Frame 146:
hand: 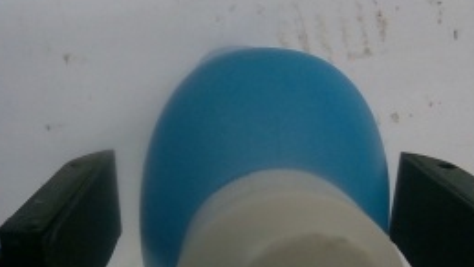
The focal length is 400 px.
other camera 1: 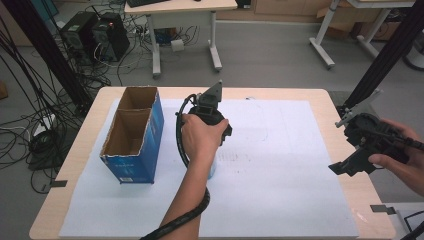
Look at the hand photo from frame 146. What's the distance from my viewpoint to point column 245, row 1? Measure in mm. Point column 245, row 1 sits about 240mm away.
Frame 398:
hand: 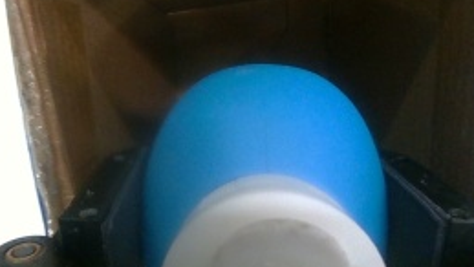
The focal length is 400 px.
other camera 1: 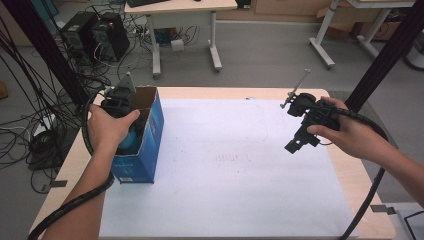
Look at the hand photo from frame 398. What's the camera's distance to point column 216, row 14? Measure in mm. Depth: 242mm.
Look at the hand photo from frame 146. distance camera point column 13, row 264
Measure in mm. 66mm or so.
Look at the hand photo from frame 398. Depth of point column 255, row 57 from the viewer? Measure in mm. It's about 248mm away.
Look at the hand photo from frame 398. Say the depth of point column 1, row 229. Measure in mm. Looks like 278mm.
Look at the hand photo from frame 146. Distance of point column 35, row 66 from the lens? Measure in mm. I'd say 232mm.
